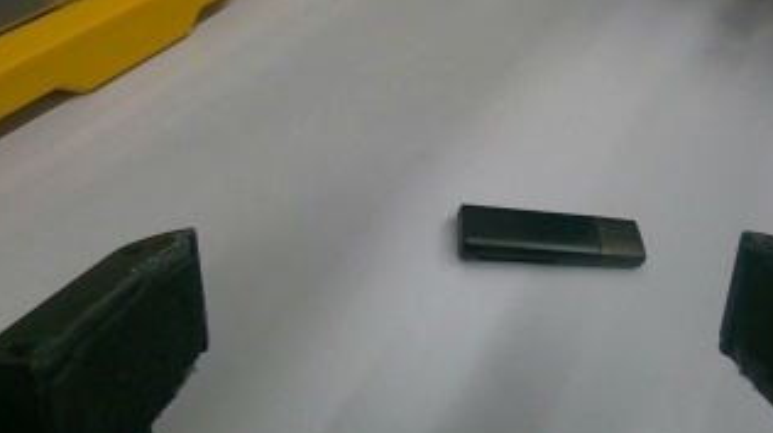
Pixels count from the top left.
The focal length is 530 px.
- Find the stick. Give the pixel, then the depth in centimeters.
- [554, 238], 17.2 cm
